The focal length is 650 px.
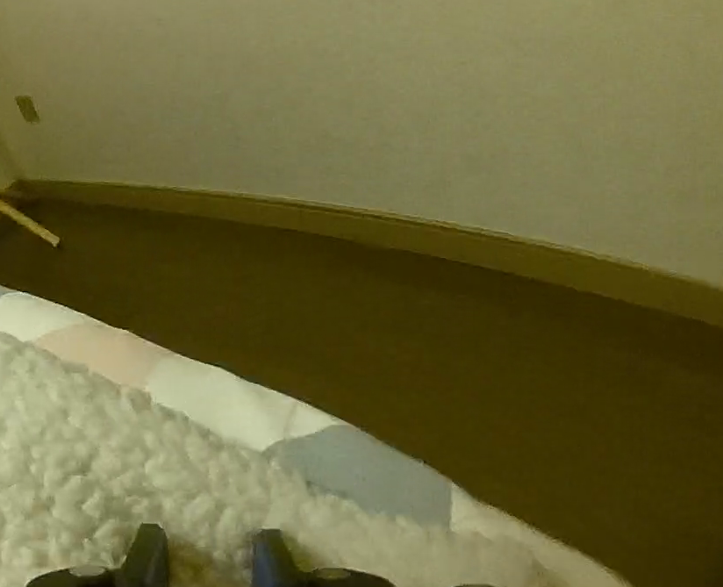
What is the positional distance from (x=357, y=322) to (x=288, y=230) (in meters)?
0.382

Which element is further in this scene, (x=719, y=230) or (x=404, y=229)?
(x=404, y=229)

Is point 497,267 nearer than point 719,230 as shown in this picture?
No

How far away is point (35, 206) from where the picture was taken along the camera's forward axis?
1922 millimetres

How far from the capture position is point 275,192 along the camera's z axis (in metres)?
1.437

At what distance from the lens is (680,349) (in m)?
1.026

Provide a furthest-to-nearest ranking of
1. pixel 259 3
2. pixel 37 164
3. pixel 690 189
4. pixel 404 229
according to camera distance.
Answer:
pixel 37 164 → pixel 404 229 → pixel 259 3 → pixel 690 189

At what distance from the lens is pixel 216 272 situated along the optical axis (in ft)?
4.713

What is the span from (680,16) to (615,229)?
39.6cm

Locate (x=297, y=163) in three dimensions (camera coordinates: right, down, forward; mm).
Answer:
(-125, -271, 1347)

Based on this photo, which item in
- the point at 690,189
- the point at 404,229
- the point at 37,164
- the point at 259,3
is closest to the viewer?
the point at 690,189

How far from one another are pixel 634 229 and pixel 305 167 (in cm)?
66.5

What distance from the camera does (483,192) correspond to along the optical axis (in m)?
1.164

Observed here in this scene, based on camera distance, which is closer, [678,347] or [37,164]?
[678,347]

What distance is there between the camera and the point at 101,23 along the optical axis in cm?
130.4

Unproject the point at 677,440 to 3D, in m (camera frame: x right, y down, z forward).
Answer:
(0.485, 0.196, 0.891)

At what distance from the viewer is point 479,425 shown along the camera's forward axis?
983 mm

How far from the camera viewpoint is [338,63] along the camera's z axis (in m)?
1.124

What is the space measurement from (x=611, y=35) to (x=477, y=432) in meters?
0.621

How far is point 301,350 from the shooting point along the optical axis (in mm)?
1188

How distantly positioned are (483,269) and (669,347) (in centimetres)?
39.4

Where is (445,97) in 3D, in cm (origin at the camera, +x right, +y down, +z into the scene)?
(14.9, -32.8, 107.0)

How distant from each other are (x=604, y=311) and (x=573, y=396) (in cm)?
20.8
